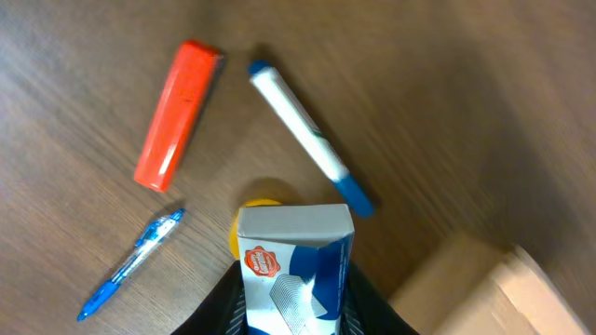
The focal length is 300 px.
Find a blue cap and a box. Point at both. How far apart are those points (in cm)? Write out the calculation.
Blue cap: at (357, 199), depth ≈ 23.3 cm
Box: at (294, 237), depth ≈ 7.4 cm
Offset in the image plane ≈ 4.7 cm
Depth offset = 23.3 - 7.4 = 15.9 cm
Straight-line distance = √(offset in the image plane² + depth offset²) = √(4.7² + 15.9²) = 16.6 cm
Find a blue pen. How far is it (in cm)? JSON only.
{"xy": [160, 228], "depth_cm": 23.7}
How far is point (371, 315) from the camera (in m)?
0.061
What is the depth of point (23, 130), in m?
0.218
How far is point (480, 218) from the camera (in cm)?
25.9
